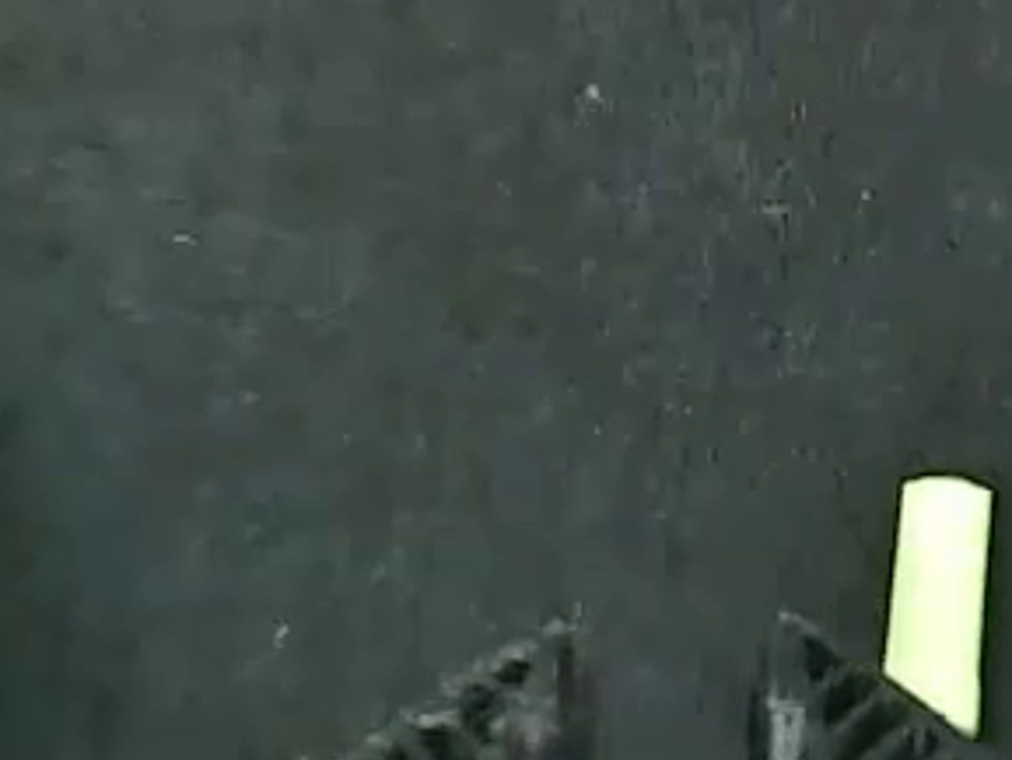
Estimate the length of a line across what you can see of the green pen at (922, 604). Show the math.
Physical span ≈ 1.1 cm
Endpoints: (886, 603), (984, 608)
Apparent span = √((984 - 886)² + (608 - 603)²) = 98 px
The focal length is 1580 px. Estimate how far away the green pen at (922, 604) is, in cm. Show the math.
Distance = focal length · physical span / apparent span = 1580 · 1.1 / 98 = 17.7 cm
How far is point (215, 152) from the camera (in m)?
0.18
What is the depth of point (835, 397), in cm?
17.7
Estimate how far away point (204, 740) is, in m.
0.17
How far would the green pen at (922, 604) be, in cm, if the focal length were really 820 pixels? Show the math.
Distance = focal length · physical span / apparent span = 820 · 1.1 / 98 = 9.2 cm
